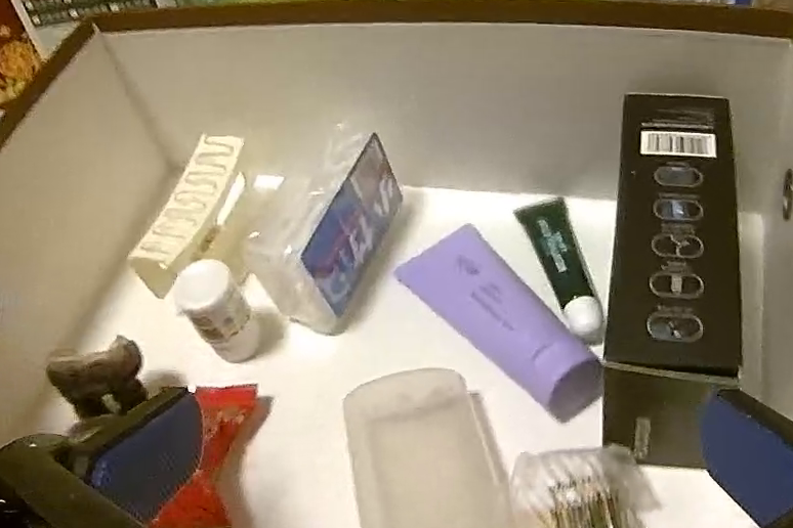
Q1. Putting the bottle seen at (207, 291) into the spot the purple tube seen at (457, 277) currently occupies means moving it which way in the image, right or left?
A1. right

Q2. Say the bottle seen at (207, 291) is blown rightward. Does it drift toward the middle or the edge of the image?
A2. the middle

